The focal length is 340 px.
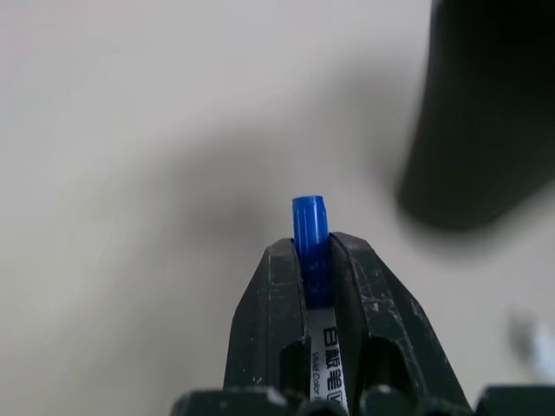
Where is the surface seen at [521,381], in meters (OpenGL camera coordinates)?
(0.109, -0.077, -0.152)

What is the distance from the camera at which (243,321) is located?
2.62 inches

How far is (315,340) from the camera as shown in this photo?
3.53 inches

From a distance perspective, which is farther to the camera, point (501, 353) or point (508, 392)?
point (501, 353)

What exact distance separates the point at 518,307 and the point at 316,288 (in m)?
0.13

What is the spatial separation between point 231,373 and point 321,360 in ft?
0.12

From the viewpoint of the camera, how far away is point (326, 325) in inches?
3.59

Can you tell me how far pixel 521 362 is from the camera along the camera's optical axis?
0.507 ft

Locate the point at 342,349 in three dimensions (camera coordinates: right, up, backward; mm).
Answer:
(14, -32, -77)

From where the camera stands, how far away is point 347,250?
8.4cm

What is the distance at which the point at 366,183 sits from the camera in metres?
0.20

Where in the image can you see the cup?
[486,113]

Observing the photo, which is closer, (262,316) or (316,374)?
(262,316)

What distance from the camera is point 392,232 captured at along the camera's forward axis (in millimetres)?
184

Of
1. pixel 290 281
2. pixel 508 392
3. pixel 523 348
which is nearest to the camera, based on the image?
pixel 508 392

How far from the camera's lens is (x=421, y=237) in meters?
0.18
